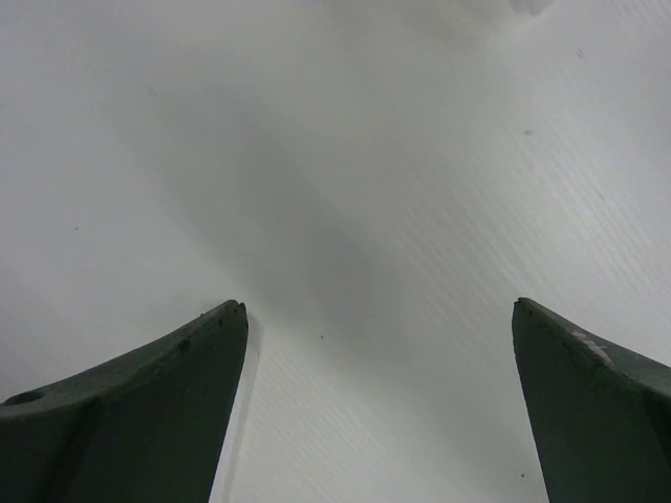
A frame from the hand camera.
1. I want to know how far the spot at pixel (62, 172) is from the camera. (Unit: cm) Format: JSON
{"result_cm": 23.5}
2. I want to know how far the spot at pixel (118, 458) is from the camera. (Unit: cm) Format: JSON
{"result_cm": 8.1}
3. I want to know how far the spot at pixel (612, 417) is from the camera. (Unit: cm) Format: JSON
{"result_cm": 7.9}
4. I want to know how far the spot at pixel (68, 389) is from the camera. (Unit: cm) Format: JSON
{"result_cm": 8.6}
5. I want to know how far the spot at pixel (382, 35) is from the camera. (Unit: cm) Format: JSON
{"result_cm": 21.0}
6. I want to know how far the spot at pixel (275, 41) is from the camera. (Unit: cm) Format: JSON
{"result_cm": 21.5}
